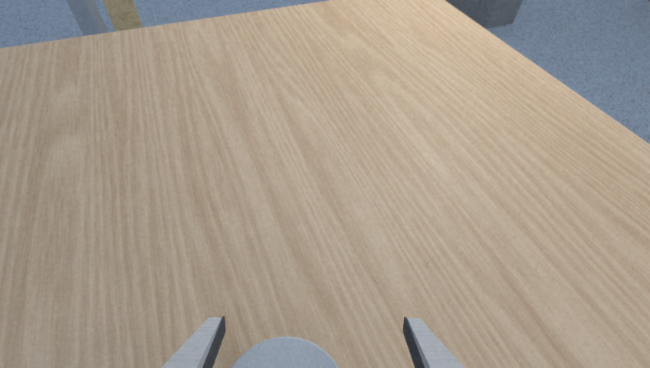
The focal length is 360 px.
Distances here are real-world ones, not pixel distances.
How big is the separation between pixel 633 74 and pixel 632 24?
627mm

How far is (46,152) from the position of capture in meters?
0.249

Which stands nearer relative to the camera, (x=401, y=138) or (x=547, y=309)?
(x=547, y=309)

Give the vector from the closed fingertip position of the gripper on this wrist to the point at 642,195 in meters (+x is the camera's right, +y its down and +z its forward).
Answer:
(0.217, -0.048, 0.098)

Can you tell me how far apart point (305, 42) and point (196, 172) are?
7.45 inches

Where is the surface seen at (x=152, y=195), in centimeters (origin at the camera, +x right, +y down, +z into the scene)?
(-11.0, 0.7, 22.7)

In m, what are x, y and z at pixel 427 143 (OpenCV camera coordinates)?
(0.076, -0.030, 0.267)

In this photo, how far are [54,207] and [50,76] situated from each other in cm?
15.5

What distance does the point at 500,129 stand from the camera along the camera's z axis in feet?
0.917

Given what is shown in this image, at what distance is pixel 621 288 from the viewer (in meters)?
0.196

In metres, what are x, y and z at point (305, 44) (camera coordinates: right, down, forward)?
(-0.019, -0.139, 0.356)

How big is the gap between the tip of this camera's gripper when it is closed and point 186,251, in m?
0.097

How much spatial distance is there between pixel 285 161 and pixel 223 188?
4.6 cm

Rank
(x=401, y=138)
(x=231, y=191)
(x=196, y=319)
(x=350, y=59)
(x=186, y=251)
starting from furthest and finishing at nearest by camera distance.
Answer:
(x=350, y=59) > (x=401, y=138) > (x=231, y=191) > (x=186, y=251) > (x=196, y=319)

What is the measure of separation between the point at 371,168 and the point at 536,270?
4.53 inches

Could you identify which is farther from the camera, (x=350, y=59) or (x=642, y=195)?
(x=350, y=59)

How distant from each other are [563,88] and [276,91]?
0.254 m

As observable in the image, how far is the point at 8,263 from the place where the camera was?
0.637ft

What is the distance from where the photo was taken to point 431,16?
15.92 inches

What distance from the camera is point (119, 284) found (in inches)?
7.41

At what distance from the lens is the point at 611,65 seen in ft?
6.030

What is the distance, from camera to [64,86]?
29.9 centimetres

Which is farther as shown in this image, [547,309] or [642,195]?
[642,195]

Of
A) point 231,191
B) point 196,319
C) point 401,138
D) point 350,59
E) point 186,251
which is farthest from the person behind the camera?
point 350,59

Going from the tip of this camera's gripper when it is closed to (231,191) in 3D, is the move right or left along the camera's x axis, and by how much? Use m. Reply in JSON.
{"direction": "left", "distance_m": 0.057}

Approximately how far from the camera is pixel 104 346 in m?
0.168
